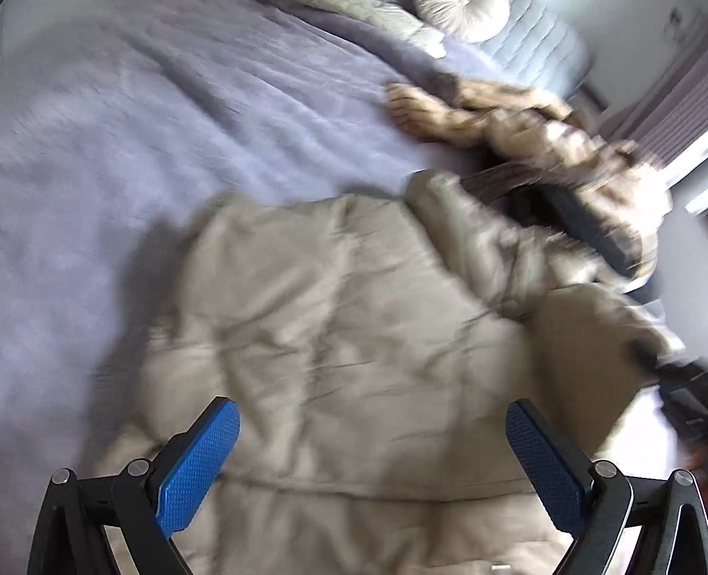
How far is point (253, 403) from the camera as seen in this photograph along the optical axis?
0.509 feet

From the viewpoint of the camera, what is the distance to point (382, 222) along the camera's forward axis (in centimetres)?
25.6

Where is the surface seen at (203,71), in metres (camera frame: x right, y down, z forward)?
(-0.222, -0.317, 0.357)

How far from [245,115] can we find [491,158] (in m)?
0.372

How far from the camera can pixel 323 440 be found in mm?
160

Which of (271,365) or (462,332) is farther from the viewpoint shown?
(462,332)

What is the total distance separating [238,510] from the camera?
13.5 centimetres

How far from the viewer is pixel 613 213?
1.344 ft

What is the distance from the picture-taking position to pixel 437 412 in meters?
0.198

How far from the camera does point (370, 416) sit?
0.178 meters

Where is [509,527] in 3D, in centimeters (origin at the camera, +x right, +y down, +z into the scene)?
(11.5, 17.9, 17.2)

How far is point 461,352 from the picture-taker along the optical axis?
0.756 feet

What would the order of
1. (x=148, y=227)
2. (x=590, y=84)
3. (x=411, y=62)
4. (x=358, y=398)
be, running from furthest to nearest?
(x=590, y=84), (x=411, y=62), (x=148, y=227), (x=358, y=398)

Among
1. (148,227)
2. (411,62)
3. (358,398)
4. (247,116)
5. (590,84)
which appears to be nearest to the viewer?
(358,398)

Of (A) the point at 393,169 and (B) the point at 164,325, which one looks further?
(A) the point at 393,169

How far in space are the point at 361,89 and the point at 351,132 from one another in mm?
173

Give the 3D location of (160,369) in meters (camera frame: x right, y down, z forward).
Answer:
(-0.101, 0.040, 0.142)

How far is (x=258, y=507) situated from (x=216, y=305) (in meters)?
0.116

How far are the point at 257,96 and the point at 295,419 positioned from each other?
39.9cm

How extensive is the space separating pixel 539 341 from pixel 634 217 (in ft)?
1.419

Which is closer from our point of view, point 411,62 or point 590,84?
point 411,62

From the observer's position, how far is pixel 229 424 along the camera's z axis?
101mm

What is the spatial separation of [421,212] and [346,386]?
17.4cm
